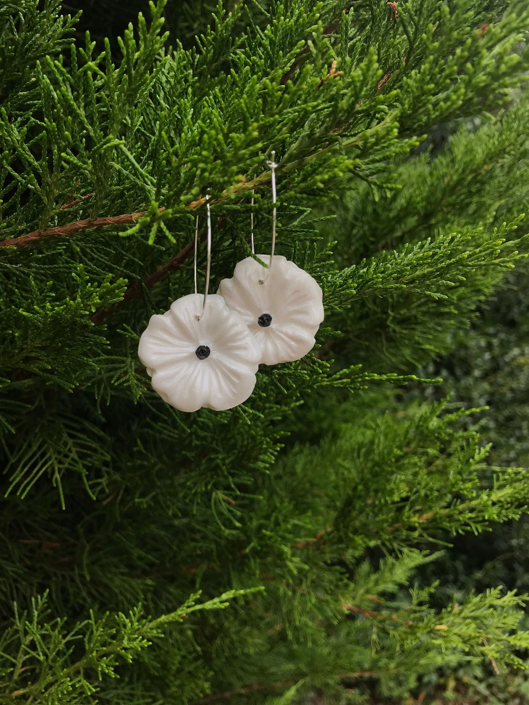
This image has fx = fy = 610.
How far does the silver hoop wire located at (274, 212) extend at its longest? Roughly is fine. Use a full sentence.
The overall length of the silver hoop wire located at (274, 212) works out to 3 centimeters.
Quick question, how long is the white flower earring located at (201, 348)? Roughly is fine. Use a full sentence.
The length of the white flower earring located at (201, 348) is about 5 centimeters.
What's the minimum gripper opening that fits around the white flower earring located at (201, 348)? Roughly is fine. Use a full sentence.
The white flower earring located at (201, 348) has a width of 3 centimeters.
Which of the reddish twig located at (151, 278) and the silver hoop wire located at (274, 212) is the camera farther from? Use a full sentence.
Looking at the reddish twig located at (151, 278) and the silver hoop wire located at (274, 212), the one further back is the reddish twig.
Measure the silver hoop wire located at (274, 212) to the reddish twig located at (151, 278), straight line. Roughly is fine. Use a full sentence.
The actual distance between the silver hoop wire located at (274, 212) and the reddish twig located at (151, 278) is close to 5 centimeters.
